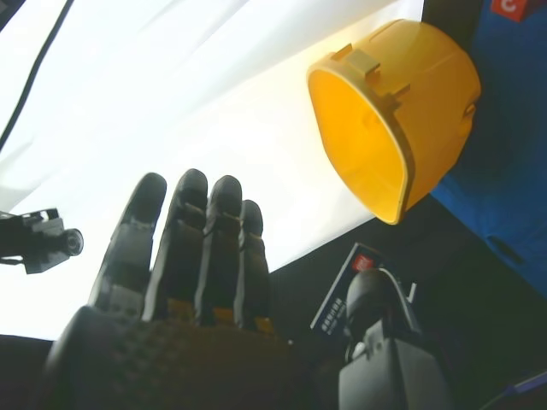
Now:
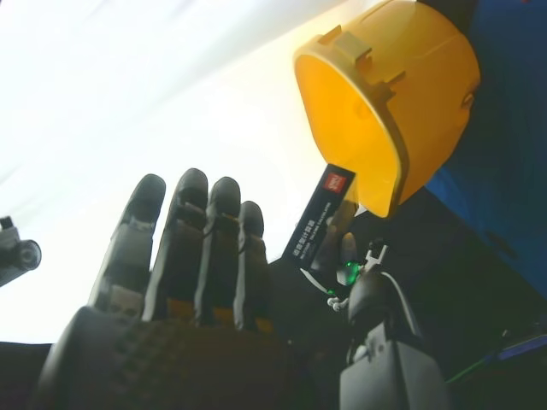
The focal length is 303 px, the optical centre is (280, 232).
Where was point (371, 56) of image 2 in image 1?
[379, 71]
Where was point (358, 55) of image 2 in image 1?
[368, 70]
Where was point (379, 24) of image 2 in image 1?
[387, 42]
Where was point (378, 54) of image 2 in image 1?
[385, 68]
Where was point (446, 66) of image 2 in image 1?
[449, 79]
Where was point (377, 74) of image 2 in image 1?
[385, 87]
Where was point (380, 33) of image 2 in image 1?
[388, 50]
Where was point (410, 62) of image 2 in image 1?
[415, 76]
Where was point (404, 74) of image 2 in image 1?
[410, 87]
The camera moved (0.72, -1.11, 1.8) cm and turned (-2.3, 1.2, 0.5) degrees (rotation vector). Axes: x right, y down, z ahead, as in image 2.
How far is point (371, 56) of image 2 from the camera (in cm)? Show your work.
Match in image 1: (379, 71)
Lens distortion: too large to triangulate
Depth ≈ 21.2 cm
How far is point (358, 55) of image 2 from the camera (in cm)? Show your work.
Match in image 1: (368, 70)
Lens distortion: too large to triangulate
Depth ≈ 20.8 cm
